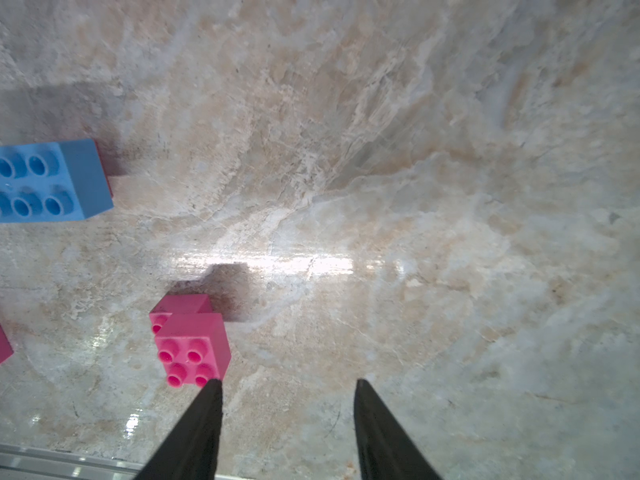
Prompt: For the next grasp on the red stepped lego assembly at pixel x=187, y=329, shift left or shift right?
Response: Left

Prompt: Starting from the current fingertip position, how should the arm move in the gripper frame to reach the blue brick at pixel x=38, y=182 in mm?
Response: 111 mm to the left, then 57 mm up, then 52 mm forward

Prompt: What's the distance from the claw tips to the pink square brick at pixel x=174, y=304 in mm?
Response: 105 mm

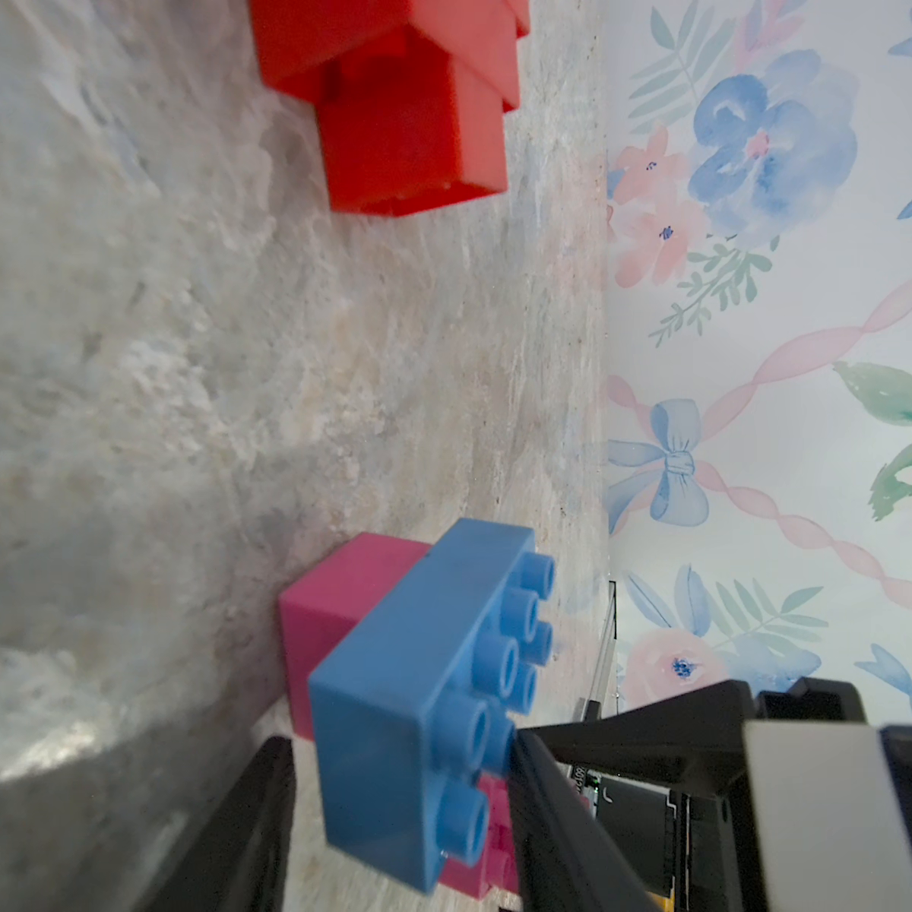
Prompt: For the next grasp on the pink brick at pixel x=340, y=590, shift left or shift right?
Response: Left

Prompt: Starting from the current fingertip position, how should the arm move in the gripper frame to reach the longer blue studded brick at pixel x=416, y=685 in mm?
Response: 2 mm to the right, then 28 mm up, then 10 mm back

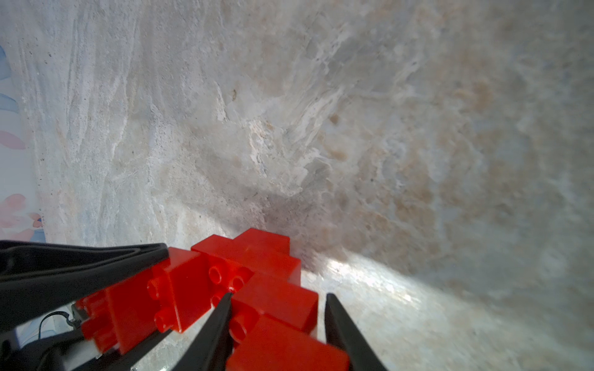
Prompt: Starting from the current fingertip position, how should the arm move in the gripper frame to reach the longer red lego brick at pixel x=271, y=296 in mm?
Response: 6 mm to the left, then 14 mm up, then 7 mm back

